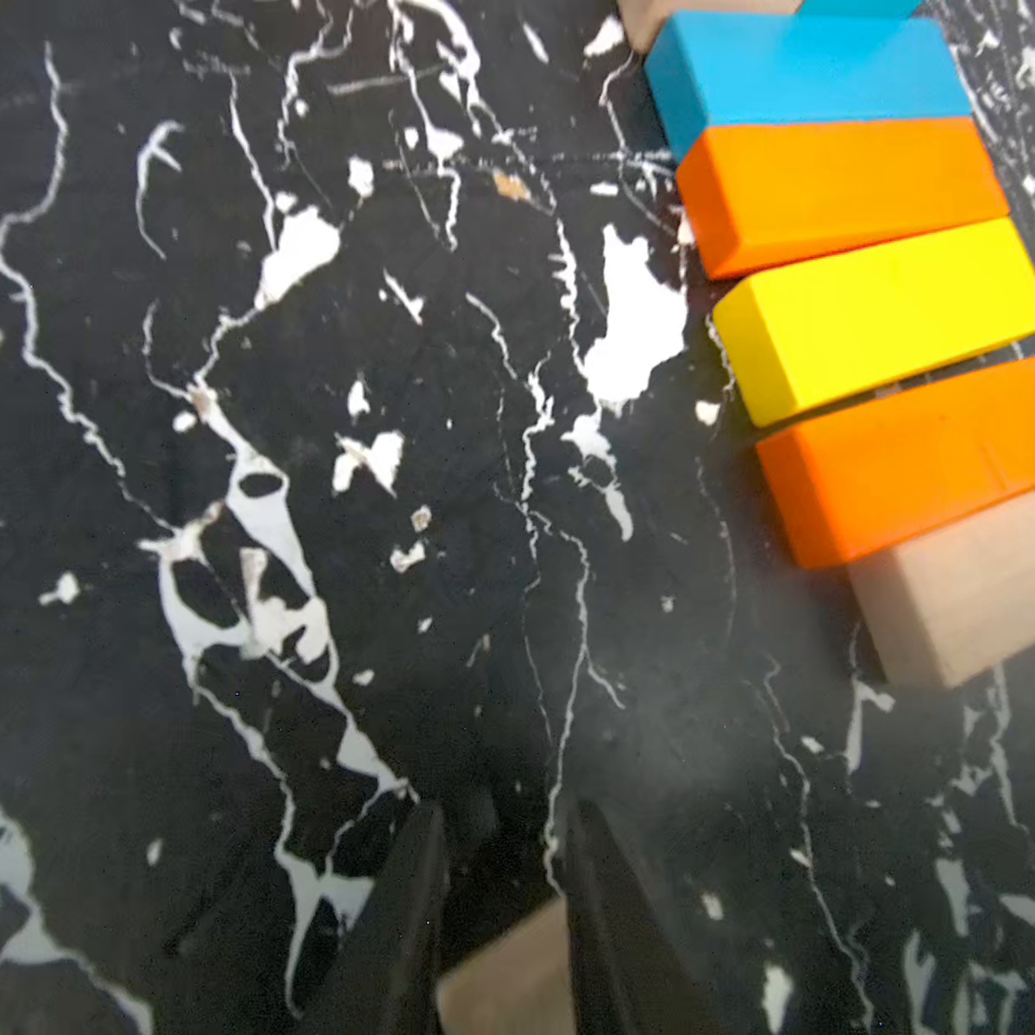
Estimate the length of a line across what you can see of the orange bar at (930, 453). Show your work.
Physical size ≈ 2.8 cm
Edges: (909, 392), (954, 519)
Size in the image = sqrt((954 - 909)^2 + (519 - 392)^2) = 135 px
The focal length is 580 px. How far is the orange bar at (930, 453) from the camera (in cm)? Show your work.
Depth = focal length * physical size / size in the image = 580 * 2.8 / 135 = 12.0 cm
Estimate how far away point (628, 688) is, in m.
0.116
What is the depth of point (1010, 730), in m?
0.138
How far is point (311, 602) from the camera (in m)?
0.104
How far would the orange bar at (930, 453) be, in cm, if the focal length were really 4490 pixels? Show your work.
Depth = focal length * physical size / size in the image = 4490 * 2.8 / 135 = 93.1 cm
